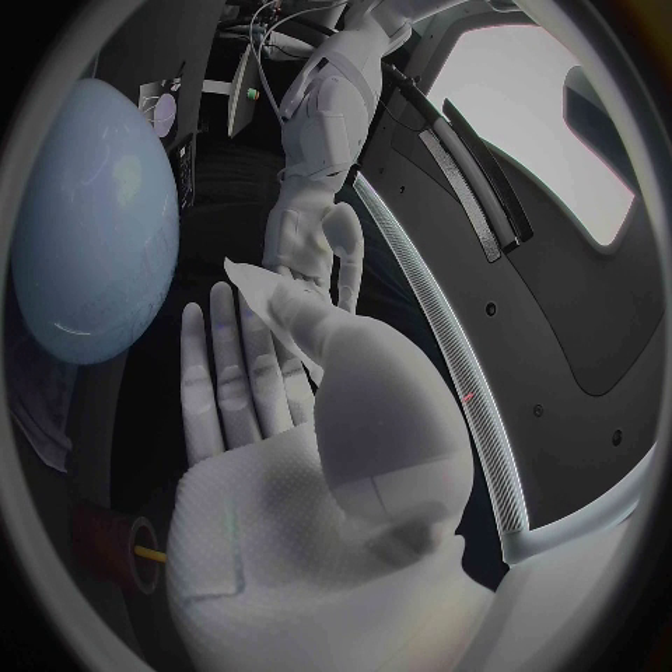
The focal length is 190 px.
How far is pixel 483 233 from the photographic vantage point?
0.361 meters

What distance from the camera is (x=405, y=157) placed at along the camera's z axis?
5.401 ft

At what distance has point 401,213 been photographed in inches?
69.15

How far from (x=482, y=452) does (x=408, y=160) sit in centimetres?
231.9

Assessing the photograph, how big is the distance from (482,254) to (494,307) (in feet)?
1.082

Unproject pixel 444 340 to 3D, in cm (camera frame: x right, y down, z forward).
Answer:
(91.4, 3.6, 134.6)

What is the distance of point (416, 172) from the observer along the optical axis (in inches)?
60.89

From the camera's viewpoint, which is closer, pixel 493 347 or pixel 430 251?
pixel 493 347

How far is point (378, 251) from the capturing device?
5.427 feet

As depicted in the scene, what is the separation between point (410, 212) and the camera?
1.649 meters

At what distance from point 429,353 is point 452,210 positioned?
101.9 cm

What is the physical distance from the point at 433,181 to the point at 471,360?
134.8cm

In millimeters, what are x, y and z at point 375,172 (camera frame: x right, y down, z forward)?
(586, -1693, 2050)

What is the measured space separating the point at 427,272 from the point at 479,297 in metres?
0.503

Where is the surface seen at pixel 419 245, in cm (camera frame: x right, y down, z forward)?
(84.6, -68.7, 159.8)

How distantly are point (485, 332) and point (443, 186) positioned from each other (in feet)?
3.570

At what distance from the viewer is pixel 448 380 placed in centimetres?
118.8

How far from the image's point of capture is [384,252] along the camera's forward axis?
1708 millimetres

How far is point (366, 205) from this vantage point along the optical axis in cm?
220.6
